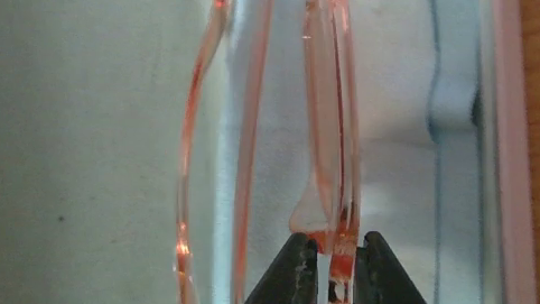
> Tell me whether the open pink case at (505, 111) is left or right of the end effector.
The open pink case at (505, 111)? right.
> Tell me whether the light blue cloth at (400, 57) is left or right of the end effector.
The light blue cloth at (400, 57)? right.
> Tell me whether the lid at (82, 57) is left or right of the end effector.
The lid at (82, 57)? left.
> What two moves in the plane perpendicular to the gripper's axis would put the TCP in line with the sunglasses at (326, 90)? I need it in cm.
Shift 0.2 centimeters to the left and 2.3 centimeters up.
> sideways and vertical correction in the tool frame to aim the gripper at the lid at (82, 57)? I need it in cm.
The in-plane displacement from the gripper axis to the lid at (82, 57) amounts to 5.8 centimeters to the left and 3.6 centimeters up.
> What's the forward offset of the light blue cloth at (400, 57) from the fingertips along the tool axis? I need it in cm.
The light blue cloth at (400, 57): 2.6 centimeters.
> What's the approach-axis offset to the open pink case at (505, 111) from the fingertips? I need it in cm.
Around 0.6 centimeters to go.
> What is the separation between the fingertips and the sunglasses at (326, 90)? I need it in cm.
approx 3.9 centimeters
